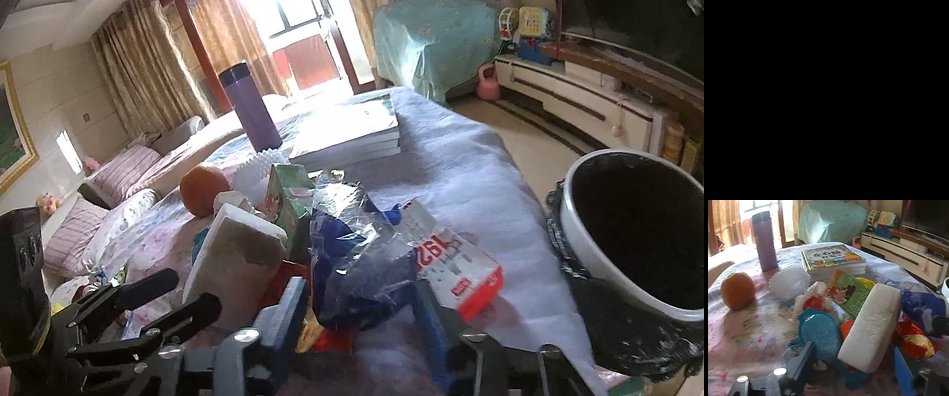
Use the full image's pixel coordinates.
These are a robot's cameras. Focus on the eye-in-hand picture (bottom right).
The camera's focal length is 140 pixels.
> Checking: how far is the green booklet near (849, 292) from my camera right now?
1. 192mm 2. 86mm 3. 129mm
1
> Checking: how far is the spot at (888, 239) from my camera right now?
1. 2865mm 2. 1398mm 3. 682mm 4. 5871mm
2
> Checking: how far is the books near (834, 260) from my camera right now?
1. 59mm 2. 107mm 3. 196mm 4. 360mm
4
> Checking: how far is the spot at (766, 272) from my camera right now?
1. 403mm 2. 240mm 3. 86mm 4. 143mm
1
> Checking: how far is the spot at (796, 234) from my camera right now?
1. 3176mm 2. 2243mm 3. 4496mm
2
> Checking: how far is the spot at (783, 310) from my camera right now?
1. 139mm 2. 255mm 3. 75mm
2
